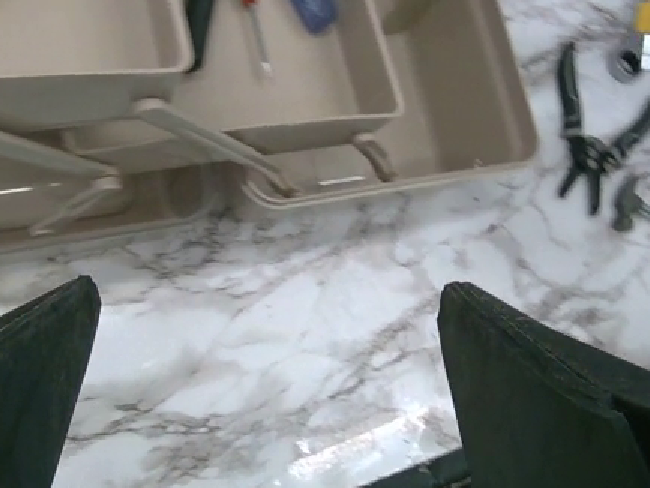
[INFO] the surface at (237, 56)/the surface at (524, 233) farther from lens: surface at (524, 233)
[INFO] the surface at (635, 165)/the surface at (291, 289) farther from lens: surface at (635, 165)
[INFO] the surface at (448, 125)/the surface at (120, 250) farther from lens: surface at (448, 125)
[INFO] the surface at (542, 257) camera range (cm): 52.7
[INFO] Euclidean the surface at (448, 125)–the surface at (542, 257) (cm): 14.8
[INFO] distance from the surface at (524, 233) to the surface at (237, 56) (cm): 31.6
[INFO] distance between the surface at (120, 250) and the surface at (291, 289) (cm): 12.8
